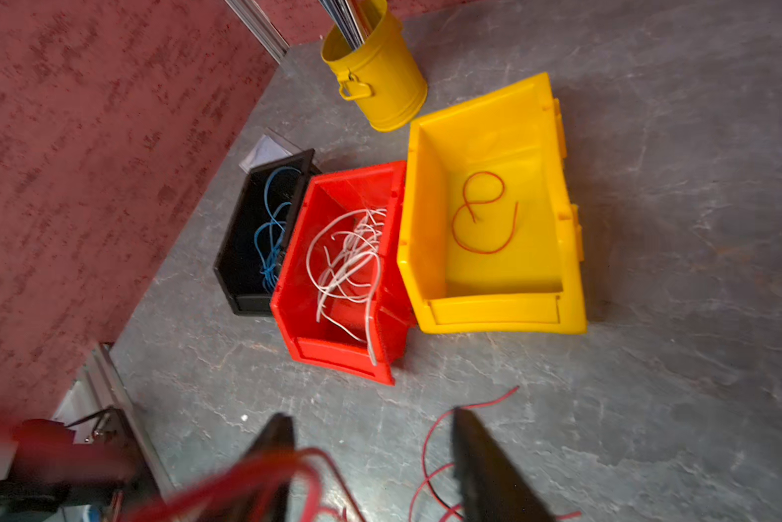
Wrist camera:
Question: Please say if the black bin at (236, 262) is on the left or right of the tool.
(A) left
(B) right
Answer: A

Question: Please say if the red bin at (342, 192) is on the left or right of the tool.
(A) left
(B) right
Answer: A

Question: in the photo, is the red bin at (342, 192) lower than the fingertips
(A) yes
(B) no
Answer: B

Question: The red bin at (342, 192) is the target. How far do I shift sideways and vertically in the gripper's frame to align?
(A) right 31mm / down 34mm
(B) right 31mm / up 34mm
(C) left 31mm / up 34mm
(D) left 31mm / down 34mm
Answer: D

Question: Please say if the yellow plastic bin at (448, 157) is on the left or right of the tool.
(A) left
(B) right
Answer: B

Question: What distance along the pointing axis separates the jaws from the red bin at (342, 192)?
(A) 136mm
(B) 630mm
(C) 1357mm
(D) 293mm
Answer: D

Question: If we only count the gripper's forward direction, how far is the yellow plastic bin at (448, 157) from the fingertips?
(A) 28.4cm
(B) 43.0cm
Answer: A

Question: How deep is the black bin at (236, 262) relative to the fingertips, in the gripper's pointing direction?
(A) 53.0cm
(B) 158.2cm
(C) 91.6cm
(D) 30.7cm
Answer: D

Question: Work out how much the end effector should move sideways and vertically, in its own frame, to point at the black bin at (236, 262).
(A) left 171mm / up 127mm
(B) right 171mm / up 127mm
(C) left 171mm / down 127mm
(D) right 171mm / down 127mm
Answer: C

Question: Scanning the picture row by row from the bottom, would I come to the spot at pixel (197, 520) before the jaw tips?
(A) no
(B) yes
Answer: B

